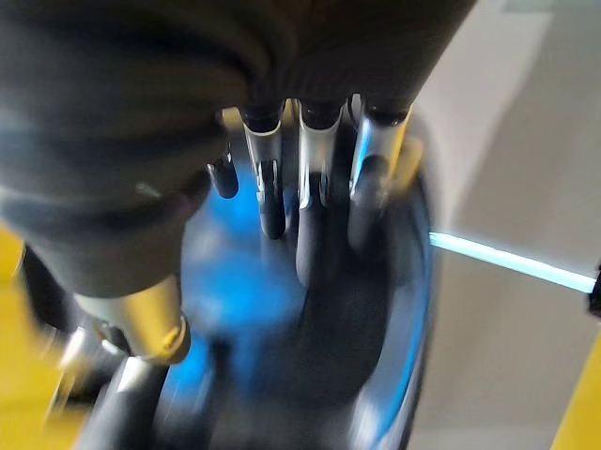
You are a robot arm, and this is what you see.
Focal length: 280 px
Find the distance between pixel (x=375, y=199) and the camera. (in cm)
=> approx. 11.9 centimeters
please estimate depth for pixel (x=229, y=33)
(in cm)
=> approx. 4.5 centimeters
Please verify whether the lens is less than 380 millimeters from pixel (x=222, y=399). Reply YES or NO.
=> YES
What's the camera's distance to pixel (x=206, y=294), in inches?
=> approx. 6.9 inches
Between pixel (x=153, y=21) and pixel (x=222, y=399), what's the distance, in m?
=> approx. 0.170 meters
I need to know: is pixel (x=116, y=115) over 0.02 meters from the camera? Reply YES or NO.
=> YES
